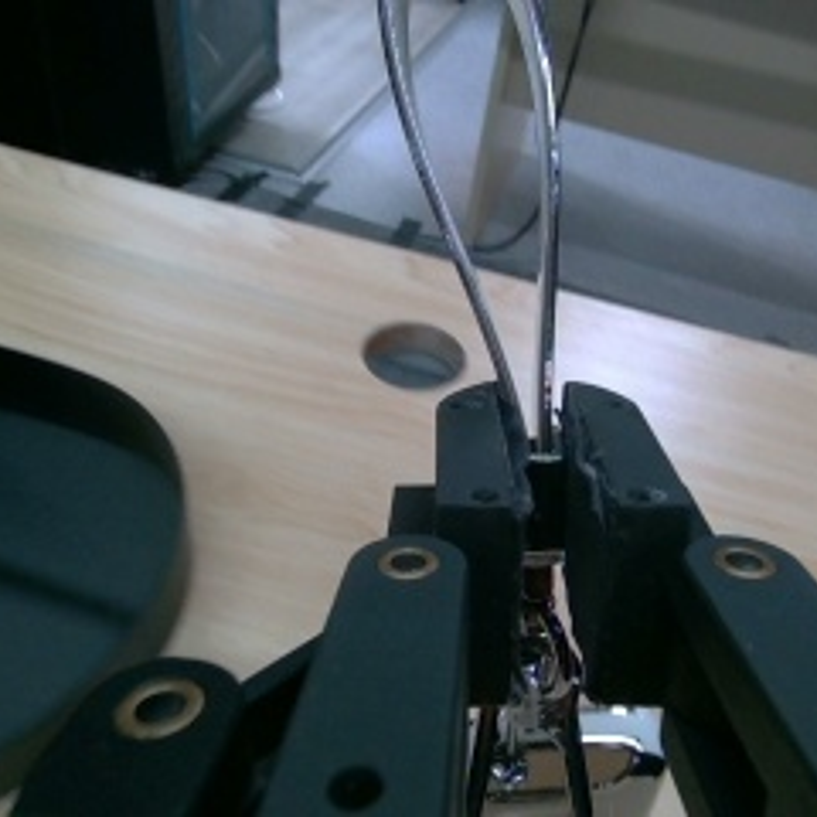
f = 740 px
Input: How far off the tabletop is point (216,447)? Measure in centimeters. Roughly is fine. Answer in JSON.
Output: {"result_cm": 0}
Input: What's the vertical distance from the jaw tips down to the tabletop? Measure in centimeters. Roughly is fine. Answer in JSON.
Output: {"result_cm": 15}
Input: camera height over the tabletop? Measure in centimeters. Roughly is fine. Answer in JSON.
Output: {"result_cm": 23}
